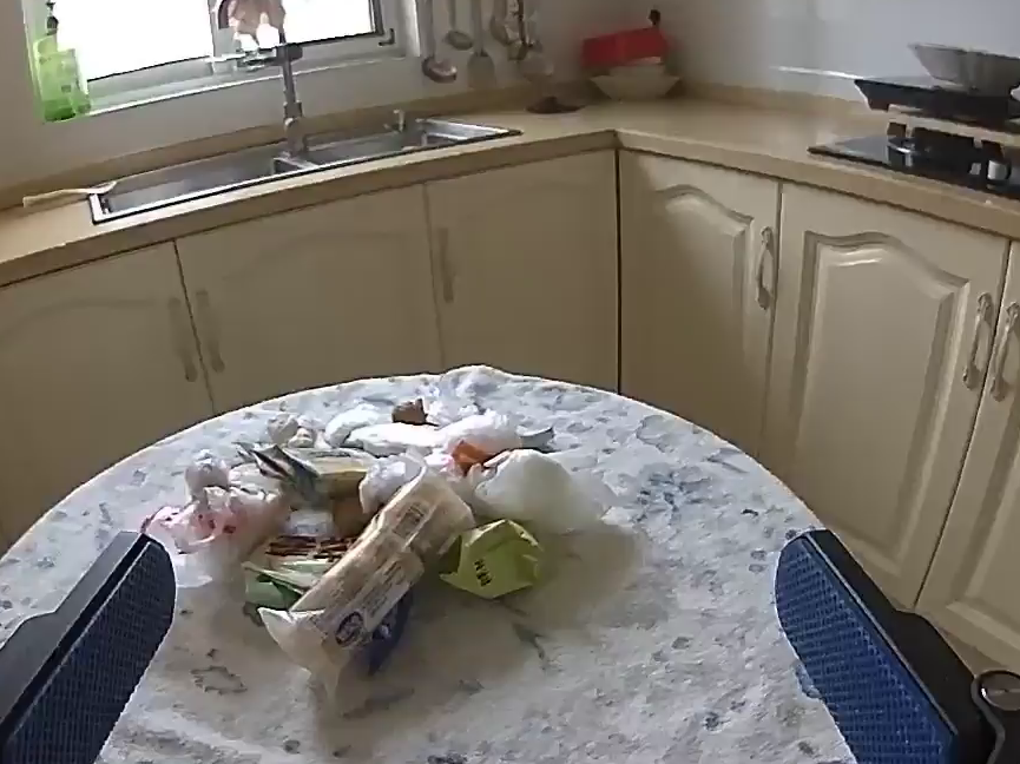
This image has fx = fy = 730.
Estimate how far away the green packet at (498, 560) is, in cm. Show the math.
Actual size ≈ 4.3 cm
Opposite edges: (481, 596), (517, 525)
Size in the image = √((517 - 481)² + (596 - 525)²) = 80 px
Depth = focal length · actual size / size in the image = 730 · 4.3 / 80 = 39.2 cm
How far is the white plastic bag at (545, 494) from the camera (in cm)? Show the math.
Actual size ≈ 8.3 cm
Opposite edges: (469, 474), (602, 510)
Size in the image = √((602 - 469)² + (510 - 474)²) = 138 px
Depth = focal length · actual size / size in the image = 730 · 8.3 / 138 = 43.9 cm
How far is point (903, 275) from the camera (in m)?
0.888
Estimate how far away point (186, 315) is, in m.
1.042
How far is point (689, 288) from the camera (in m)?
1.286
